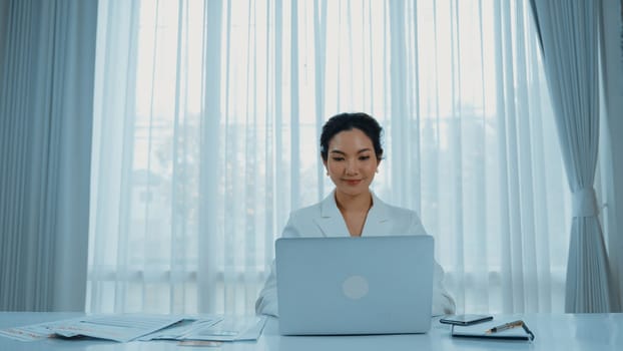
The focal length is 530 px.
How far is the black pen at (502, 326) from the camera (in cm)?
123.6
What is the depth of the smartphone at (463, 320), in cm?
137.5
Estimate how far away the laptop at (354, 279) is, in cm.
118.8
